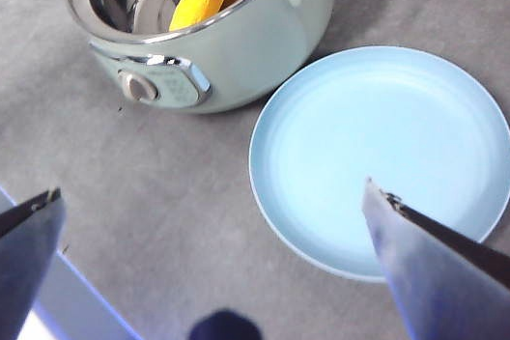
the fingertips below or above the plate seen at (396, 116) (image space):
below
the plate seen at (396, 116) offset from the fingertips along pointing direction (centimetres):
23.2
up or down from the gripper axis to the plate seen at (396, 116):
down
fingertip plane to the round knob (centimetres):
25.2
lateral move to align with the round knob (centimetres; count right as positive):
-7.1
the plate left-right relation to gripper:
right
